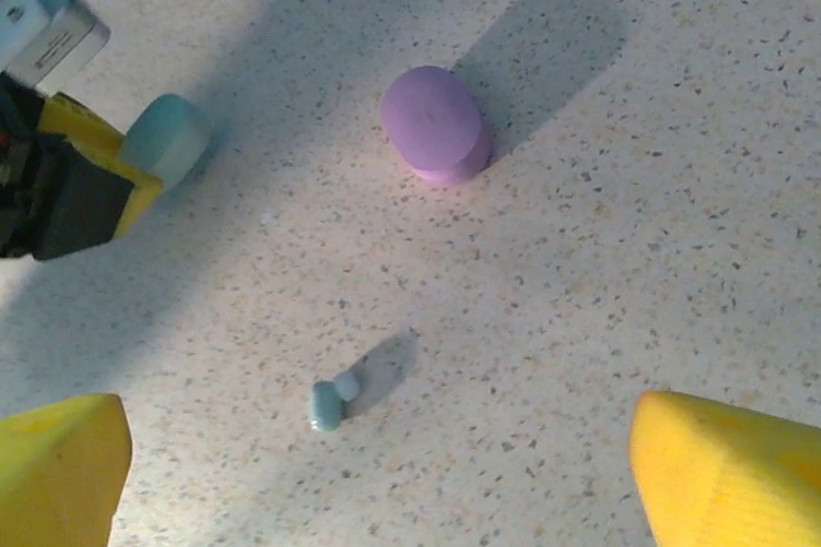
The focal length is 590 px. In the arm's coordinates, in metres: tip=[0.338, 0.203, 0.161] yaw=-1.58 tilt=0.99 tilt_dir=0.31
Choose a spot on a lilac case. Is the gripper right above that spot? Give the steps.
Lilac case: pixel (436, 120)
Spot straight below the gripper: (557, 460)
Error right in the image ~ -0.027 m
Error up in the image ~ 0.137 m
Image right, in the arm's axes = (cos(yaw), sin(yaw)) = (cos(-1.58), sin(-1.58)) = (-0.009, -1.000)
Image up, in the arm's axes = (-sin(yaw), cos(yaw)) = (1.000, -0.009)
Move = error right * image right + error up * image up = -0.027 * (-0.009, -1.000) + 0.137 * (1.000, -0.009) = (0.137, 0.026) m
Goal = tip + move = (0.338, 0.203) + (0.137, 0.026) = (0.475, 0.229) m
Length of the move = sqrt(0.137**2 + 0.026**2) = 0.139 m
Lined up (within 0.02 m)? 0.139 >= 0.02, so no
